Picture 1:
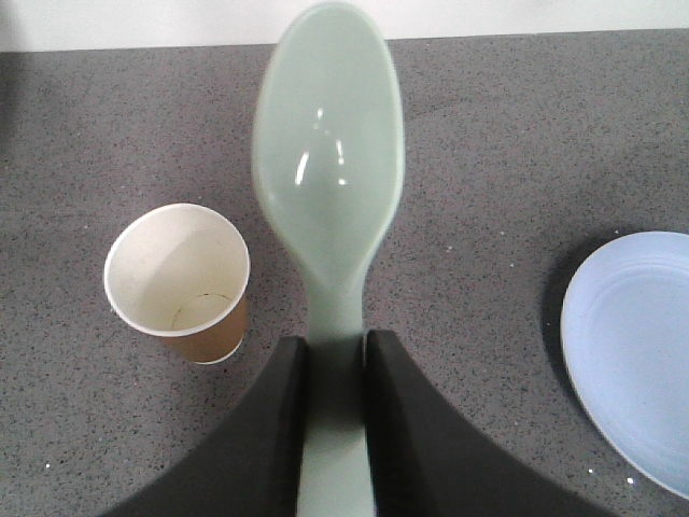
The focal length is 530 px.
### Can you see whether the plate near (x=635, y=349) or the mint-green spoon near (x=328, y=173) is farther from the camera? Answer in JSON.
{"answer": "plate"}

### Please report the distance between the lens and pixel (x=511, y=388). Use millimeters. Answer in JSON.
{"answer_mm": 435}

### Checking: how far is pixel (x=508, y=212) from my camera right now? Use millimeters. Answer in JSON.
{"answer_mm": 516}

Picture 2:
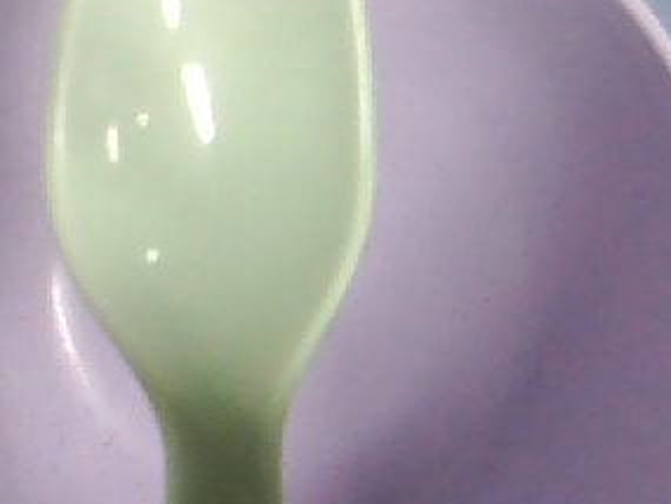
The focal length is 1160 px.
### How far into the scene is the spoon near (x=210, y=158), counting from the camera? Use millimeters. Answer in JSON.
{"answer_mm": 120}

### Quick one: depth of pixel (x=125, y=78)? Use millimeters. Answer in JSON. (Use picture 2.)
{"answer_mm": 121}

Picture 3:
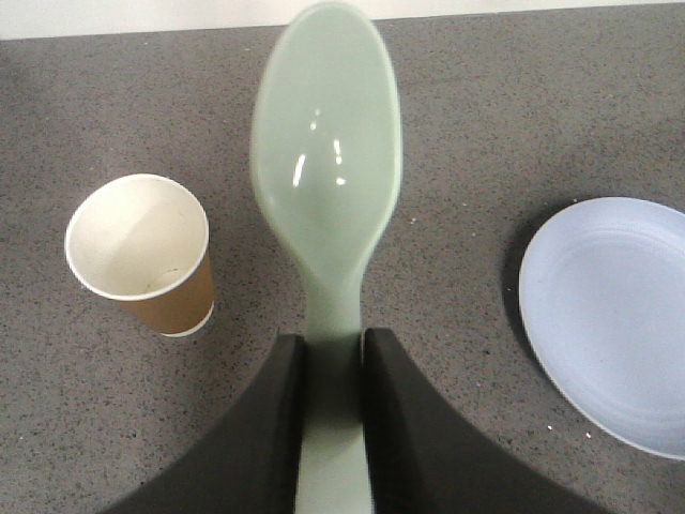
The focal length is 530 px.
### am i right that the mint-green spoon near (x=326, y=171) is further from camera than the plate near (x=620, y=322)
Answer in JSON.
{"answer": false}

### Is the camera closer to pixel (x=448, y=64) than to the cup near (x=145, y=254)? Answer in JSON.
{"answer": false}

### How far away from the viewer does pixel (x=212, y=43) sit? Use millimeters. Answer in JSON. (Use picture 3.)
{"answer_mm": 595}

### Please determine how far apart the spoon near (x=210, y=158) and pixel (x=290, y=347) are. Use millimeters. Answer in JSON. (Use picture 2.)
{"answer_mm": 21}

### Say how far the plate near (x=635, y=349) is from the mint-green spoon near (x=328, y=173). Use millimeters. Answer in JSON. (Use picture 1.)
{"answer_mm": 424}

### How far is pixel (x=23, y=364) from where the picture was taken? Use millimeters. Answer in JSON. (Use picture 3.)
{"answer_mm": 423}

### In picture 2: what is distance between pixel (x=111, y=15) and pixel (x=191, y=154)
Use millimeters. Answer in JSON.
{"answer_mm": 19}

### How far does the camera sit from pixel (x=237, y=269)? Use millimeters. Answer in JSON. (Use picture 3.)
{"answer_mm": 470}

